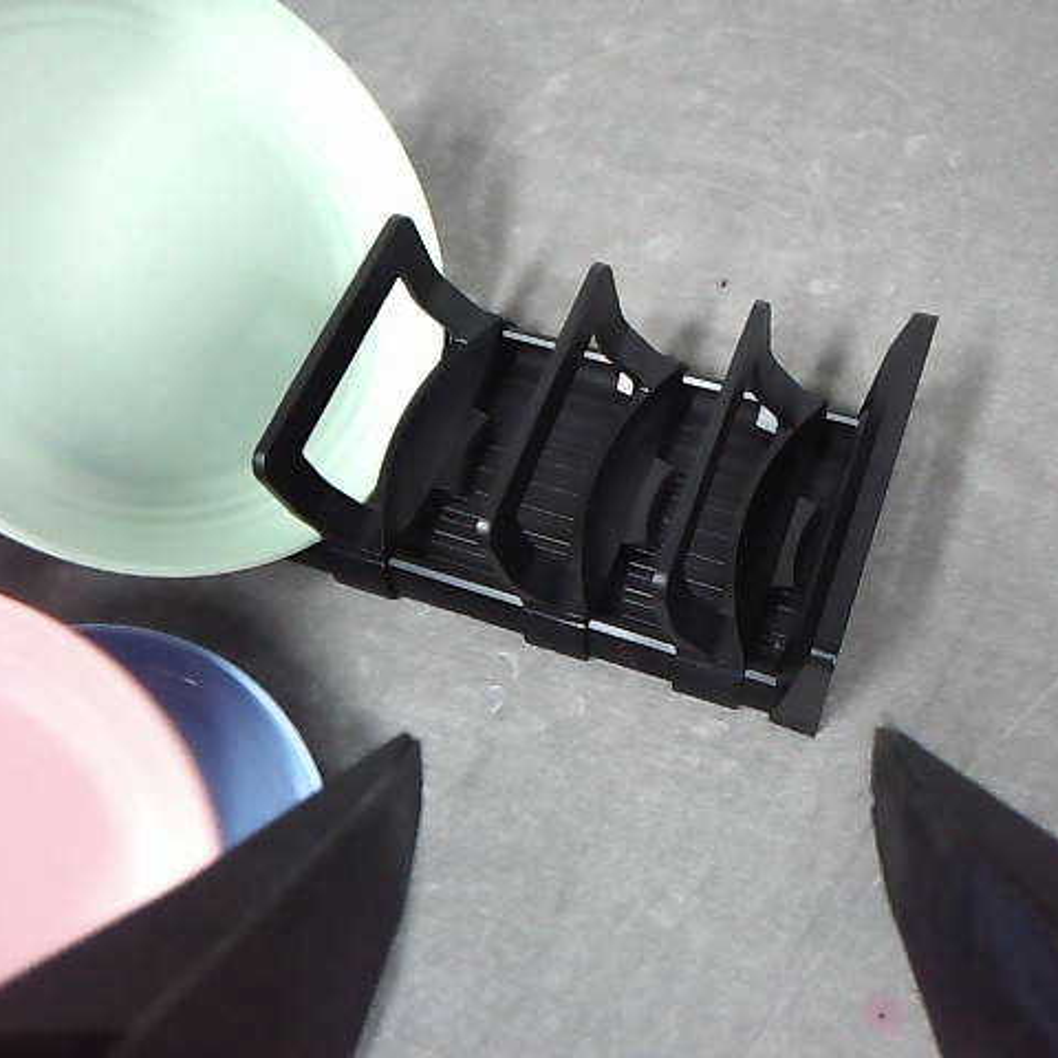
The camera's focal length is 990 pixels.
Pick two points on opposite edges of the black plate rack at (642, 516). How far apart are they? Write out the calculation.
Physical span ≈ 18.2 cm
Edges: (307, 361), (874, 526)
Span in the image = √((874 - 307)² + (526 - 361)²) = 591 px
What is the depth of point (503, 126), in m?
0.46
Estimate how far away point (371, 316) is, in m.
0.34
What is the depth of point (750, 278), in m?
0.41
